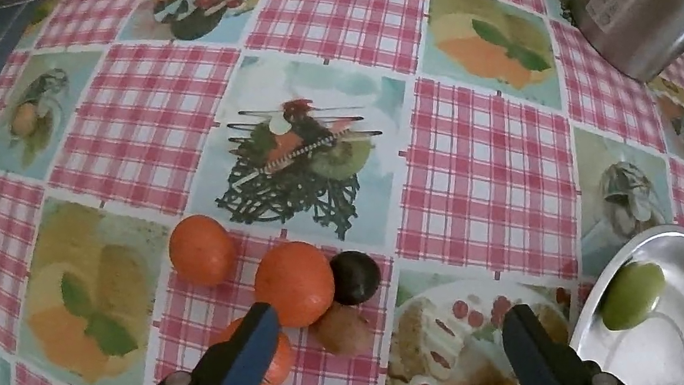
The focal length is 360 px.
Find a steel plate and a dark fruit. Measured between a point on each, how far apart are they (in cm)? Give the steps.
Steel plate: pixel (674, 349), depth ≈ 20.9 cm
Dark fruit: pixel (356, 274), depth ≈ 17.3 cm
Difference in the image plane ≈ 26.1 cm
Depth difference = 20.9 − 17.3 = 3.6 cm
Distance = √(difference in the image plane² + depth difference²) = √(26.1² + 3.6²) = 26.3 cm
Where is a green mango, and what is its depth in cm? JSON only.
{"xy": [631, 295], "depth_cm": 18.3}
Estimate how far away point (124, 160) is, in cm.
18.7
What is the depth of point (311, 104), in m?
0.22
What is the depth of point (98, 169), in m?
0.18
